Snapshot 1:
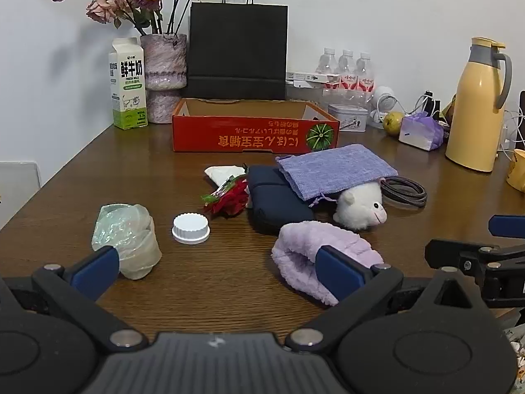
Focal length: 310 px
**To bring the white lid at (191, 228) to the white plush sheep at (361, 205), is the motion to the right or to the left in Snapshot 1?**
right

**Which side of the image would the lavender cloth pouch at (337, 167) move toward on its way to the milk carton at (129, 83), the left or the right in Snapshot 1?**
left

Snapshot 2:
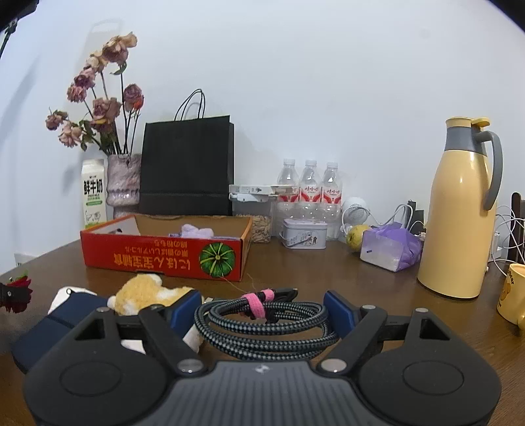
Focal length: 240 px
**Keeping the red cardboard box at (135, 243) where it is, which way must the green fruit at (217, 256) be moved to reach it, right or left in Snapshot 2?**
left

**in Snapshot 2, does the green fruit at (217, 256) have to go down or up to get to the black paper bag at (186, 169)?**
up

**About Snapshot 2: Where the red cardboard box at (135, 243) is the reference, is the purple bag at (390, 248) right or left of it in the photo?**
right

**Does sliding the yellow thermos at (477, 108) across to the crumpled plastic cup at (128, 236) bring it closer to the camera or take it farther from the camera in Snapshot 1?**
closer

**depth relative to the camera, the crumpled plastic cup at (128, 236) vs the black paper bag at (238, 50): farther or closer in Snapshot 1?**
closer

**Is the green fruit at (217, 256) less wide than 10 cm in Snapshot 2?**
yep

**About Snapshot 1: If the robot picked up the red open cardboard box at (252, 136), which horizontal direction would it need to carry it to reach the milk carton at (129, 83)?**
left

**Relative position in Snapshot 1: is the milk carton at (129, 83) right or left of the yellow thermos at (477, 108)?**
left

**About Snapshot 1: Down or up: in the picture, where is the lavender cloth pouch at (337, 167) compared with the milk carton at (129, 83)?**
down

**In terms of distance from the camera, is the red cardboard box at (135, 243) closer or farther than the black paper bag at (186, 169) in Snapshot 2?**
closer

